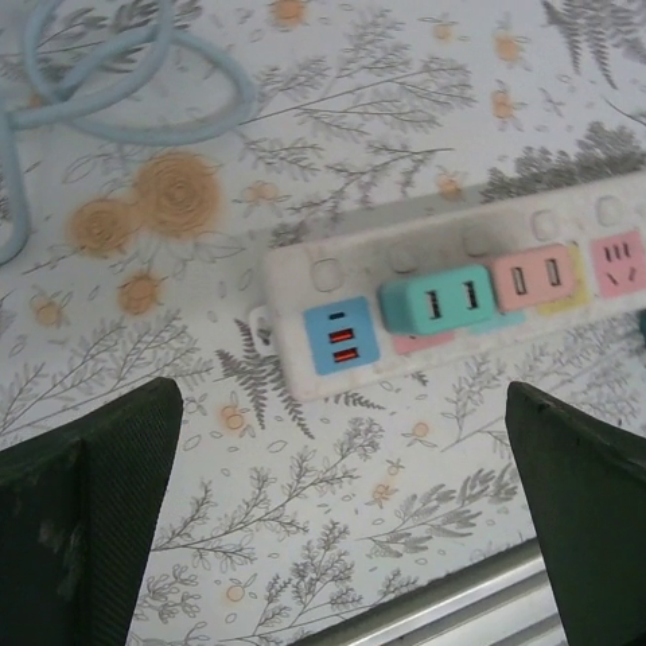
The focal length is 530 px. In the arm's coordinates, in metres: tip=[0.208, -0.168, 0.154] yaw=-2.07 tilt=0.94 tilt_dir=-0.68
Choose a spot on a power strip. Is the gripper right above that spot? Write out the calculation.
Power strip: at (630, 242)
Spot straight below the gripper: (290, 372)
Gap right in the image ≈ 0.196 m
Gap up in the image ≈ 0.073 m
Image right, in the arm's axes = (cos(yaw), sin(yaw)) = (cos(-2.07), sin(-2.07)) = (-0.479, -0.878)
Image up, in the arm's axes = (-sin(yaw), cos(yaw)) = (0.878, -0.479)
Move = gap right × image right + gap up × image up = 0.196 × (-0.479, -0.878) + 0.073 × (0.878, -0.479) = (-0.030, -0.207) m
New position = tip + move = (0.208, -0.168) + (-0.030, -0.207) = (0.178, -0.375) m
Distance to move = √((-0.030)² + (-0.207)²) = 0.209 m
Lined up (within 0.02 m)? 0.209 ≥ 0.02, so no
